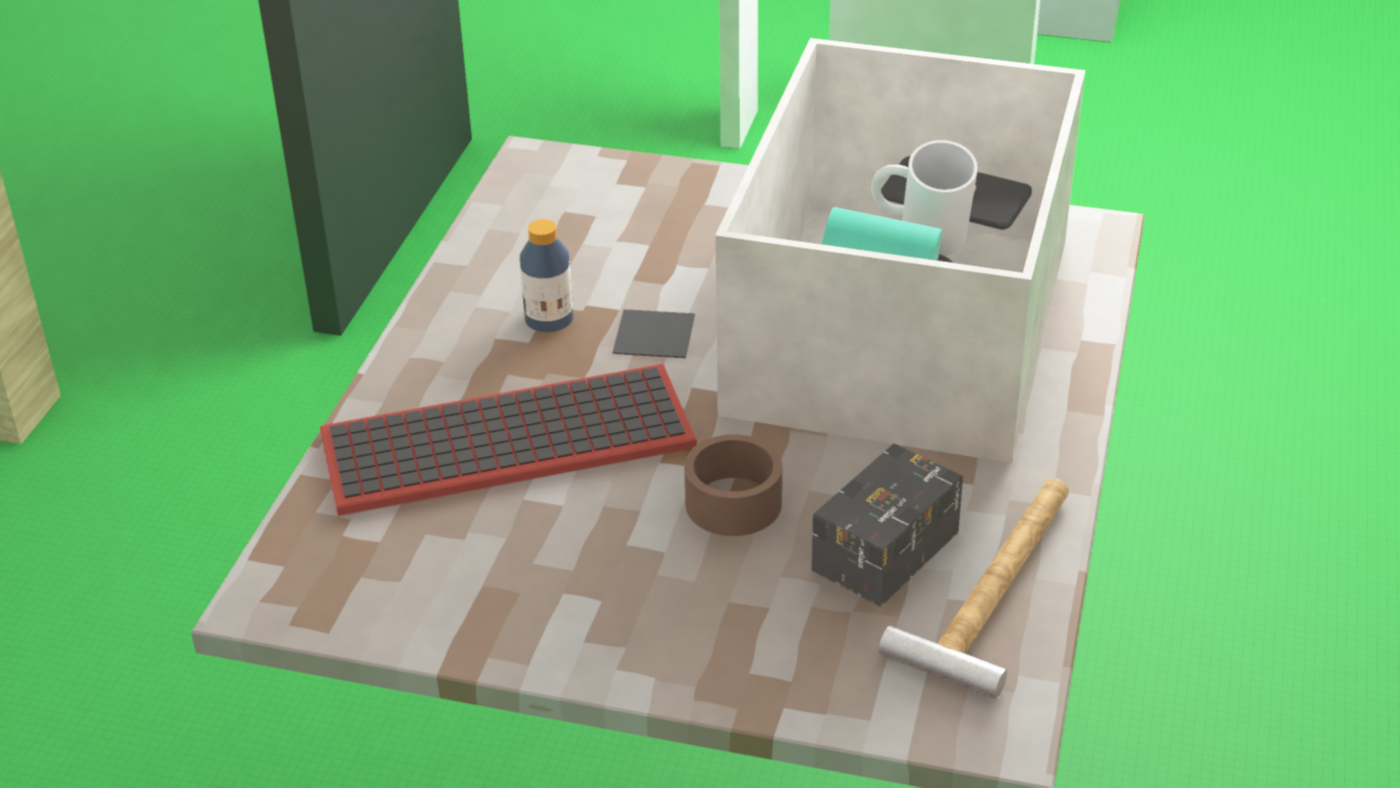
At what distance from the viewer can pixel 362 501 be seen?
6.388 feet

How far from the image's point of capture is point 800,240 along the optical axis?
230.5 centimetres

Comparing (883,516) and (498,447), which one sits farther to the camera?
(498,447)

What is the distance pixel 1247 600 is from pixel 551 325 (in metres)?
1.136

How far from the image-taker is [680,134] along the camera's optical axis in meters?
3.750

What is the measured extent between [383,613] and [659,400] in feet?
1.243

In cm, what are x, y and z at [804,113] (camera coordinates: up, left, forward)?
(30.6, -11.4, 221.6)

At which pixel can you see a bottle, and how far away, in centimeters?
[546,279], 213.7 centimeters

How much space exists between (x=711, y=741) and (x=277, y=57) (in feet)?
5.200

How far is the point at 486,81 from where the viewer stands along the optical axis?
391.7 centimetres

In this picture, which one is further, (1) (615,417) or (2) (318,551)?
(1) (615,417)

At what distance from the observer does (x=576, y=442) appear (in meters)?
2.006

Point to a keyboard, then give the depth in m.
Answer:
(504,438), 2.013 m

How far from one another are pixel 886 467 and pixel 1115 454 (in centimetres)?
120.9

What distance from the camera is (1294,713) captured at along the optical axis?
2.599 metres

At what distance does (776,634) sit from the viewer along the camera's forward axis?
5.958ft

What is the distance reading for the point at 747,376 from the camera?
202.1cm

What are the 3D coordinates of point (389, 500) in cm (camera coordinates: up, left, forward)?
(-10.3, 29.9, 195.4)

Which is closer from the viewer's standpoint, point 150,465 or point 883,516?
point 883,516
